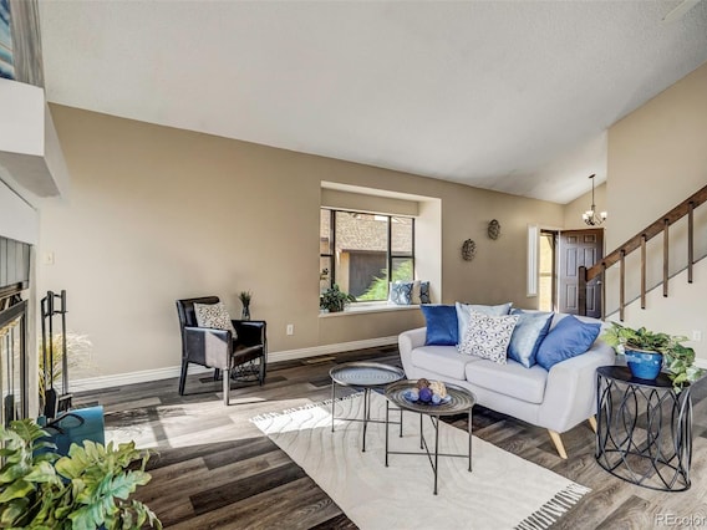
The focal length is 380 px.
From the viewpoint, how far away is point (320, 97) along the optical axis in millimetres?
3772

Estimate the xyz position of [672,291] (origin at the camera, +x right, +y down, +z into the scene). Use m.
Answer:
(3.86, 0.32, 4.80)

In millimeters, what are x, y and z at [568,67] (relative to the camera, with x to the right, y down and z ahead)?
(2236, -2062, 4085)

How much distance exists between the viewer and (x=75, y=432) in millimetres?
1876

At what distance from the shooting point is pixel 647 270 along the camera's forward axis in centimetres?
536

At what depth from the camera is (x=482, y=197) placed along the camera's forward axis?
22.3ft

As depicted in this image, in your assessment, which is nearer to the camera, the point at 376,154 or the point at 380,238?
the point at 376,154

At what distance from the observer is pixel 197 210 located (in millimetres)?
3977

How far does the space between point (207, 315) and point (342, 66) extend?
2.61 meters

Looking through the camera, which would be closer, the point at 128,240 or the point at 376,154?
the point at 128,240

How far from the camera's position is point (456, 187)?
641 centimetres

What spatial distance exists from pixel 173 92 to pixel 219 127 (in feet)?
2.09

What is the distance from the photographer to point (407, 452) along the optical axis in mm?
2447

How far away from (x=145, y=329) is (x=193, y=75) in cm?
243

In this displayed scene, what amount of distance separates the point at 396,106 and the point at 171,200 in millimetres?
2573

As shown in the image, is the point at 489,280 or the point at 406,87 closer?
the point at 406,87

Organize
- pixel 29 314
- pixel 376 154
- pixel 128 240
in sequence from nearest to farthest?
pixel 29 314 < pixel 128 240 < pixel 376 154

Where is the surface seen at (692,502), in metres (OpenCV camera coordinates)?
(1.73, 1.21, 2.03)

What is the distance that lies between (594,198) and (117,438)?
886 cm

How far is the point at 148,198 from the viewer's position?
12.2 feet

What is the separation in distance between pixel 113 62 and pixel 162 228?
58.6 inches

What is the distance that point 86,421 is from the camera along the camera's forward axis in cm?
197

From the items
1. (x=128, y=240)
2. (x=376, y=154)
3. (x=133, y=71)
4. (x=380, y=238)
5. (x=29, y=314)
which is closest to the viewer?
(x=29, y=314)
